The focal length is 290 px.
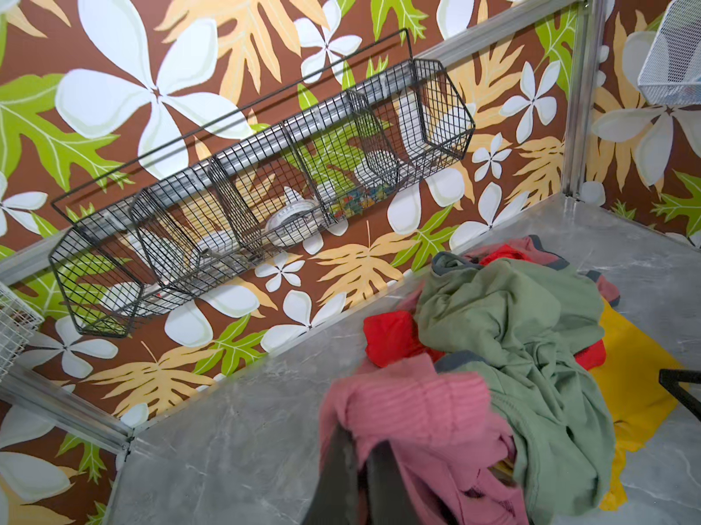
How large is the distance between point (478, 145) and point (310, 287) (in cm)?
45.6

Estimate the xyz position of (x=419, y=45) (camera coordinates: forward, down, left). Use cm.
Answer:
(47.5, -33.1, -11.2)

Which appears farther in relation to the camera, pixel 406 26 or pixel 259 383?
pixel 259 383

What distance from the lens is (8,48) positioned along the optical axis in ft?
1.14

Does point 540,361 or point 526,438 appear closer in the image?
point 526,438

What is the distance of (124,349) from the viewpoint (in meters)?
0.59

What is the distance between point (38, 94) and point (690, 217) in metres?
1.04

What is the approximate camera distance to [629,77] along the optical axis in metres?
0.53

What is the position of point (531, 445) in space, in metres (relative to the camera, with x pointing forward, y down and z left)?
(0.271, 0.159, -0.169)

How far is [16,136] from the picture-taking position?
38.8 centimetres

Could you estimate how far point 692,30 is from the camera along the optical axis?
40.1 cm

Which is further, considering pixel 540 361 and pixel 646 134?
pixel 646 134

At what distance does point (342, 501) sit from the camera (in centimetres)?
6.1

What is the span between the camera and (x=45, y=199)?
43.0cm

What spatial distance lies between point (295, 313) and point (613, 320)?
22.82 inches

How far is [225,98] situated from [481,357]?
47.7 centimetres

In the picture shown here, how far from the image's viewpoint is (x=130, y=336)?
58.5cm
